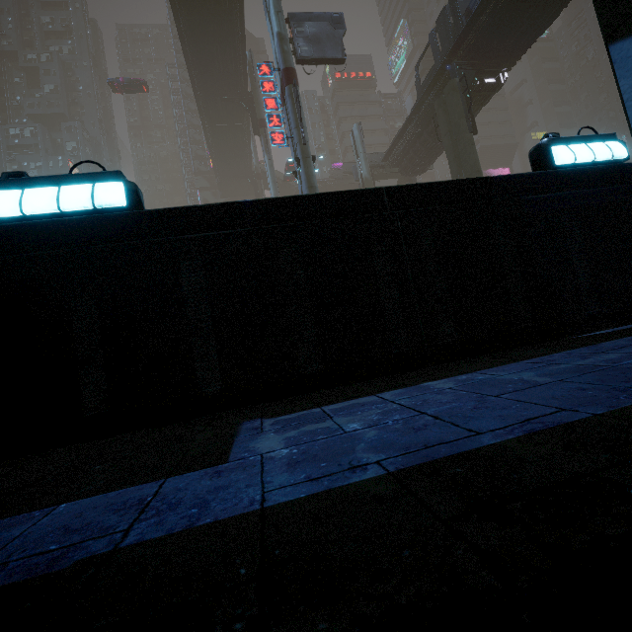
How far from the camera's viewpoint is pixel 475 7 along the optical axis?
19.1m

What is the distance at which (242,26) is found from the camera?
2870 centimetres

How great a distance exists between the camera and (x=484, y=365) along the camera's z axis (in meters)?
2.72

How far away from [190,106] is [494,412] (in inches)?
2858

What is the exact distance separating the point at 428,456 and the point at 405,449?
0.37 feet

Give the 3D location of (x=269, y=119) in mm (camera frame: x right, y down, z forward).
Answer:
(-2677, -11185, 18031)

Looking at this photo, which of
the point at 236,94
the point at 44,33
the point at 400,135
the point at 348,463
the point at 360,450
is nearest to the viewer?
the point at 348,463

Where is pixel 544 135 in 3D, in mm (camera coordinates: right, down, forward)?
(2916, -2299, 4031)

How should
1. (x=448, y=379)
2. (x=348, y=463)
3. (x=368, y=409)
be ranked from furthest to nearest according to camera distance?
1. (x=448, y=379)
2. (x=368, y=409)
3. (x=348, y=463)

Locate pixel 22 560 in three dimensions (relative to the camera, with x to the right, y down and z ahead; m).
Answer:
(-0.85, 0.71, 0.92)

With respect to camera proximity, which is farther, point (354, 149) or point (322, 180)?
point (322, 180)

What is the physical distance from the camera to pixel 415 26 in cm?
7144

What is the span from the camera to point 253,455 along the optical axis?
1472 millimetres

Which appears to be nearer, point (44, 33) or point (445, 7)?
point (445, 7)

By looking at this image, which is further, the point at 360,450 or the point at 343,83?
the point at 343,83

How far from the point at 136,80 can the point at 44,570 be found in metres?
52.8

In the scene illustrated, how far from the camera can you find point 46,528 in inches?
43.3

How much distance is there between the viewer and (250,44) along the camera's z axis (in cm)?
6569

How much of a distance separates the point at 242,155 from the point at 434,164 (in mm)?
42011

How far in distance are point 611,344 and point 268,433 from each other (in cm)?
286

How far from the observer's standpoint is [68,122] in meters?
53.7

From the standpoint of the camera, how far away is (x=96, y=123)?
188 ft

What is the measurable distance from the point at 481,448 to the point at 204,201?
6246 centimetres
